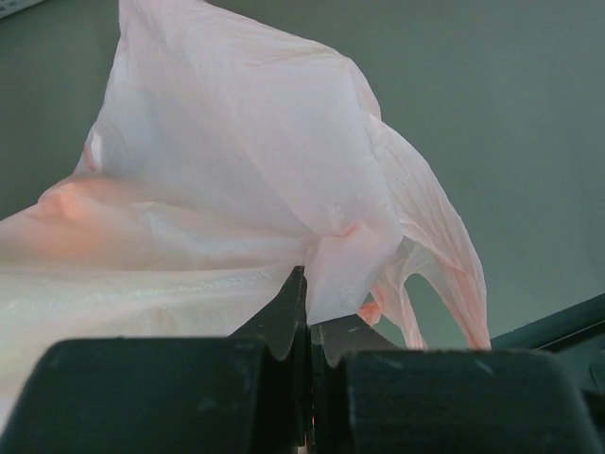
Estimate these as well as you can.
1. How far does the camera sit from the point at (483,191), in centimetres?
38.2
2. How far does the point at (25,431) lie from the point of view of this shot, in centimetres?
3.0
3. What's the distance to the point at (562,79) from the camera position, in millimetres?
389
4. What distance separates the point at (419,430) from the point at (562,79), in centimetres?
47.8
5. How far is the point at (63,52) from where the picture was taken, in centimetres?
33.1
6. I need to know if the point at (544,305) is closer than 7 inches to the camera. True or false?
false
